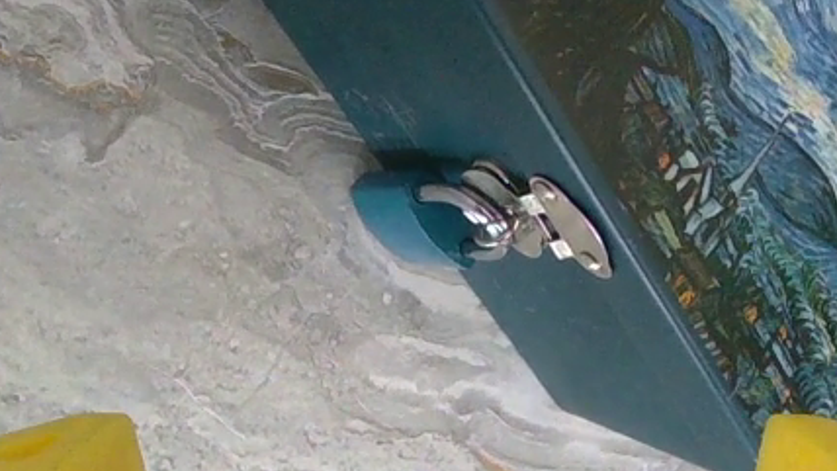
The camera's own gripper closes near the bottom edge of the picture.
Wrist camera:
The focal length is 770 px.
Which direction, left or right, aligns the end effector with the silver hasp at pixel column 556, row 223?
Right

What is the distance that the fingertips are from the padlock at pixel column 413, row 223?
7.4 cm

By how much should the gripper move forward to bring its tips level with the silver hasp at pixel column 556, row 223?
4.7 cm

